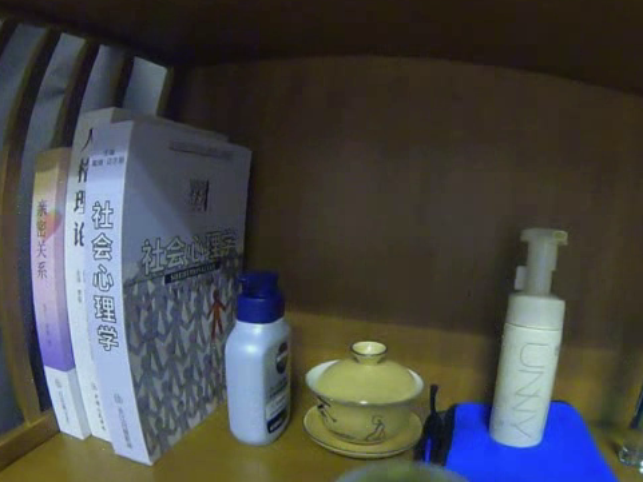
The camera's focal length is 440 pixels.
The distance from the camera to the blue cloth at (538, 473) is 8.3 in.
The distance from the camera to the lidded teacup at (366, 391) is 10.1 in.
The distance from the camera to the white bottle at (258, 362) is 10.7 in.
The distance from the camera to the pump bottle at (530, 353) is 10.3 in.
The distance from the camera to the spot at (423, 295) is 14.2 in.
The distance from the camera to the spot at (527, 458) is 9.1 in.
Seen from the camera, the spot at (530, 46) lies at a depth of 11.2 in.
